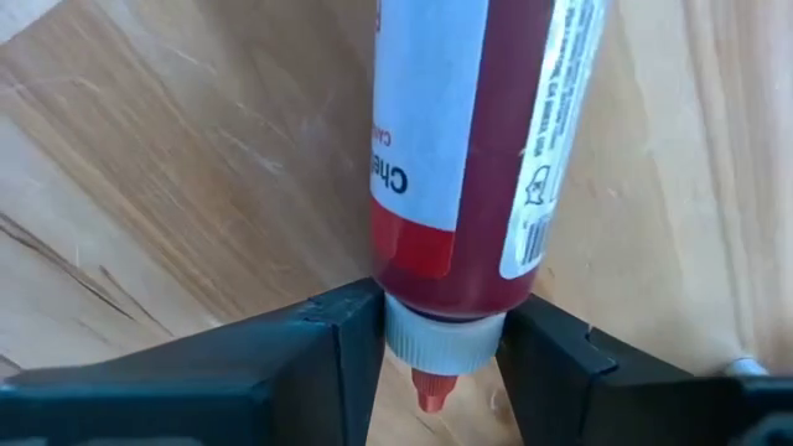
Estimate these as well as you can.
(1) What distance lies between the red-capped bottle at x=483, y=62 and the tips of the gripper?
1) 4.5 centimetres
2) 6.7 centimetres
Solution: 2
